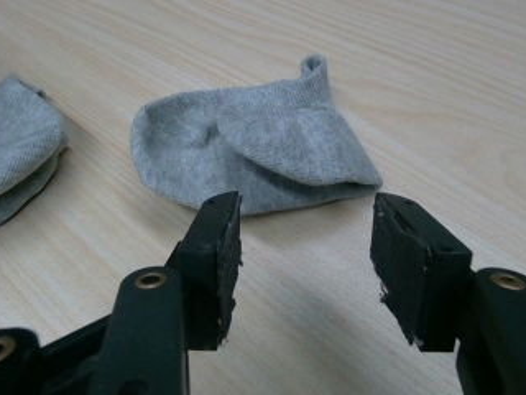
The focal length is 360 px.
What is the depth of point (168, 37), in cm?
22.9
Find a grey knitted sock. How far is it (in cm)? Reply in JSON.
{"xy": [260, 142], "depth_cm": 13.2}
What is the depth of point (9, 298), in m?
0.136
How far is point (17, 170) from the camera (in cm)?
14.7
